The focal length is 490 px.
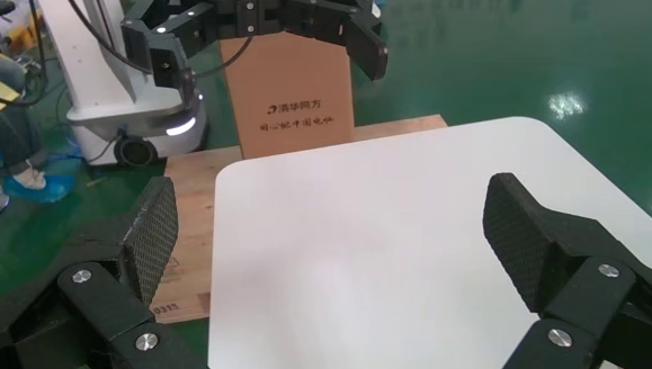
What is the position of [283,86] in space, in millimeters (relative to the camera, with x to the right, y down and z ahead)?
(-129, -292, 1439)

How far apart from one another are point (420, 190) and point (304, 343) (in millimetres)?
292

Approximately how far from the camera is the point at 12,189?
2002mm

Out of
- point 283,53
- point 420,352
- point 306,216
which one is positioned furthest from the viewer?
point 283,53

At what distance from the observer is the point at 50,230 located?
1.939 metres

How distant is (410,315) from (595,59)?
7.499 ft

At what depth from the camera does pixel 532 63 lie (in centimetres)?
236.3

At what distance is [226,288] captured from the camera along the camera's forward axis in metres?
0.577

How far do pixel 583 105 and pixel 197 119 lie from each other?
5.383ft

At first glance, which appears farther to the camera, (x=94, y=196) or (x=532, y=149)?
(x=94, y=196)

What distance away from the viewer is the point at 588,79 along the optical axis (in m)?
2.222

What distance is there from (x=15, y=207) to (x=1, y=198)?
0.077m

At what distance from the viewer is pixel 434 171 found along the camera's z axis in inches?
29.35

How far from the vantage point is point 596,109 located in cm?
204.3

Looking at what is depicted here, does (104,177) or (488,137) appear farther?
(104,177)

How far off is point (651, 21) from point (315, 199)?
2725mm

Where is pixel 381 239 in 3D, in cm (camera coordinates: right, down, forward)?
(6.9, 6.9, 63.4)

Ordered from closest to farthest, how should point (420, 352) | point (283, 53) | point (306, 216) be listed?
point (420, 352) → point (306, 216) → point (283, 53)

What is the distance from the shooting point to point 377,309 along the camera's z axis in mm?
550

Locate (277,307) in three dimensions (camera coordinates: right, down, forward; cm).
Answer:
(-5.5, 13.8, 55.5)

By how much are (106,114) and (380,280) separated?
67.35 inches

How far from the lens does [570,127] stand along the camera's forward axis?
195.3 centimetres

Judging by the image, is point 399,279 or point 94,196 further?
point 94,196
